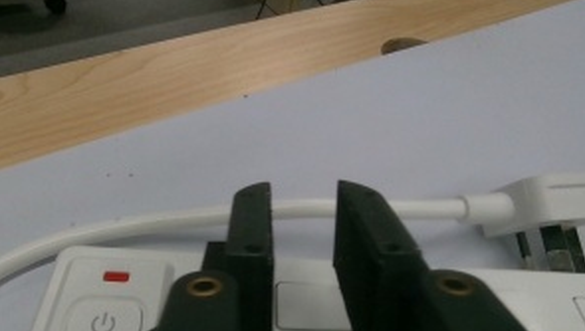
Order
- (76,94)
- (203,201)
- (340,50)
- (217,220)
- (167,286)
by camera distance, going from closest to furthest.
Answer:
(167,286) < (217,220) < (203,201) < (76,94) < (340,50)

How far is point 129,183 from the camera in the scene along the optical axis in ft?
0.547

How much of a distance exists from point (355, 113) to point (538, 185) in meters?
0.092

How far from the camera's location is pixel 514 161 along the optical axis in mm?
210

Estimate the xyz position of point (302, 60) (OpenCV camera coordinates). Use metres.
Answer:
(0.006, -0.069, 0.288)

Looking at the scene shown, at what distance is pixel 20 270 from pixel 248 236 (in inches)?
4.04

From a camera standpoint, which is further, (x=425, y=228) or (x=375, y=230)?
(x=425, y=228)

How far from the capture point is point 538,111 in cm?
24.2

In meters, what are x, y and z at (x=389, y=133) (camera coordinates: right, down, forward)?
(0.046, -0.015, 0.211)

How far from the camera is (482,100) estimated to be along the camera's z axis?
0.242 m

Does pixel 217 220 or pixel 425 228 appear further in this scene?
pixel 425 228

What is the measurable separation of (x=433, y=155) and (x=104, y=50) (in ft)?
4.439

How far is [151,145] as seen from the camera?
183 mm

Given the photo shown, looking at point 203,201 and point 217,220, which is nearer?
point 217,220

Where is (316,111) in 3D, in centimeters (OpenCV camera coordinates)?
(1.1, -2.6, 21.5)

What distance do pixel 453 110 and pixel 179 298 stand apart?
203 mm

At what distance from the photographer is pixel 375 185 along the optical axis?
0.186 metres

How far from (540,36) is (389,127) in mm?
163

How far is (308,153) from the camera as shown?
7.62 inches

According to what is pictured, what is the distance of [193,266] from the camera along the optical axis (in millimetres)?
118

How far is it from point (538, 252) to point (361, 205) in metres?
0.099

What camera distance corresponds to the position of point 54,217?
15.1 cm

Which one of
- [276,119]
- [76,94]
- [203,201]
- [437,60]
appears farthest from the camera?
[437,60]
